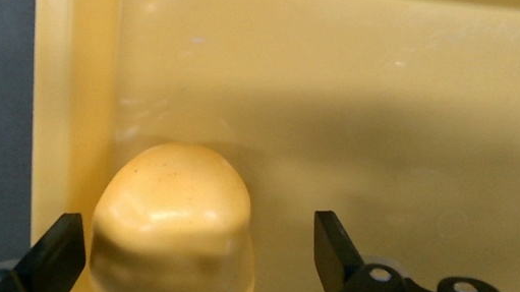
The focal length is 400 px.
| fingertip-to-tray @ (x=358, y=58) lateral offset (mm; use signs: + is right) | 67 |
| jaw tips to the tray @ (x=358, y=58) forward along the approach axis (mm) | 10 |
